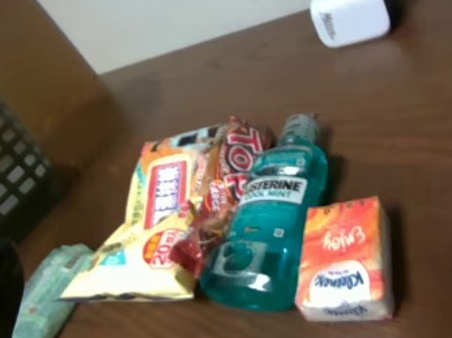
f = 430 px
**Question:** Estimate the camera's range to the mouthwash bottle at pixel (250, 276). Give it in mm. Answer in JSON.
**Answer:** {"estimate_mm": 275}

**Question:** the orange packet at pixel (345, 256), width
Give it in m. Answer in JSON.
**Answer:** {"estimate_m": 0.054}

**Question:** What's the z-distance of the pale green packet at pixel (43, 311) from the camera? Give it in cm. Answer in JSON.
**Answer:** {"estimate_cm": 38.3}

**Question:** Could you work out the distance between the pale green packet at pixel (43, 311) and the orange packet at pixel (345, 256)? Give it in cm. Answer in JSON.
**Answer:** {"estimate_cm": 28.8}

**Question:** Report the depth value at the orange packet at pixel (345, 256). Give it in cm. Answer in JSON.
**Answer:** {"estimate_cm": 25.3}

